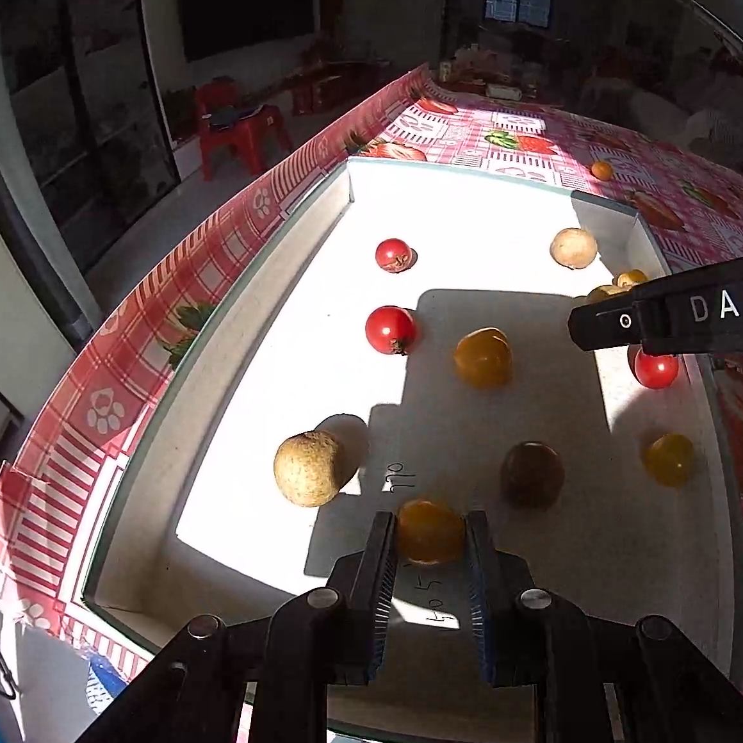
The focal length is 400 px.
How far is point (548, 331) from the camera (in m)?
0.187
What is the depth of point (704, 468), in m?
0.130
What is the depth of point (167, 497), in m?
0.123
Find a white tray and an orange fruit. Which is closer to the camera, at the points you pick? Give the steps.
White tray: pixel (223, 382), depth ≈ 15.4 cm
Orange fruit: pixel (429, 532), depth ≈ 11.0 cm
Compare the depths: 11.0 < 15.4
Closer to the camera: orange fruit
